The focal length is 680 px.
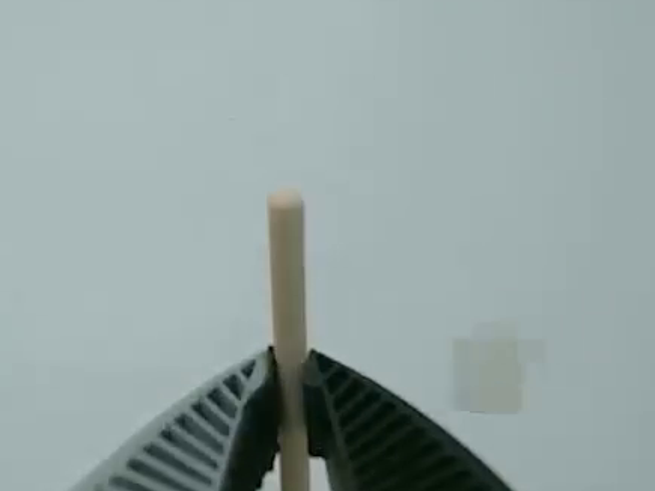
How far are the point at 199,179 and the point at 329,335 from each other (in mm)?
143

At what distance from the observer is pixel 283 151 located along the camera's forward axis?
487 millimetres

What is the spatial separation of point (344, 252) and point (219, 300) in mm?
94

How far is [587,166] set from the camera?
50.2 centimetres

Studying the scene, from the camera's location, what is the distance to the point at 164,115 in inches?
18.96

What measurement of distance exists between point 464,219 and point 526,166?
0.200 feet

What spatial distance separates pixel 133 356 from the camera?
0.47m

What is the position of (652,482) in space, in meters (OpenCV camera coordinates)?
(0.239, 0.174, 0.497)

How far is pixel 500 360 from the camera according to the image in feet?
1.61

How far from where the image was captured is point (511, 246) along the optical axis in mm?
495

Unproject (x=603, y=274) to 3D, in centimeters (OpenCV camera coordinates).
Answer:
(20.4, 2.2, 49.9)

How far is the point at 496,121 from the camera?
0.50m

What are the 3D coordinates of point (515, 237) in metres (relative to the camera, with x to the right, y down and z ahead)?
(0.138, -0.006, 0.496)

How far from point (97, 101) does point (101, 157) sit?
0.04 m

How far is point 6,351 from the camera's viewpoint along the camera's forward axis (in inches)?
18.34

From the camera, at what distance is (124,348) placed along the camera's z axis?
472mm

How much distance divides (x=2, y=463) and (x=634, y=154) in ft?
1.63

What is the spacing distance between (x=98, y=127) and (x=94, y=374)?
170mm
